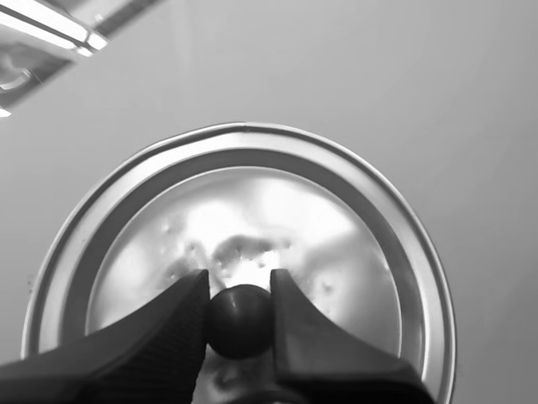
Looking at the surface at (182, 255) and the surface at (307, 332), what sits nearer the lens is the surface at (307, 332).
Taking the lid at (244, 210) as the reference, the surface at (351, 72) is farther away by 17.8 centimeters.
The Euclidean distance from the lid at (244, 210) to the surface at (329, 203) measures 3.9 centimeters.
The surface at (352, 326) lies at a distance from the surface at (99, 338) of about 9.9 centimeters.
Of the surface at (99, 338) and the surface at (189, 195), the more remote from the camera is the surface at (189, 195).
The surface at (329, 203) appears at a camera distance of 15.1 centimeters.
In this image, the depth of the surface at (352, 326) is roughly 13.7 centimeters.
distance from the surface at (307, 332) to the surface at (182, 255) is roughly 8.6 centimeters
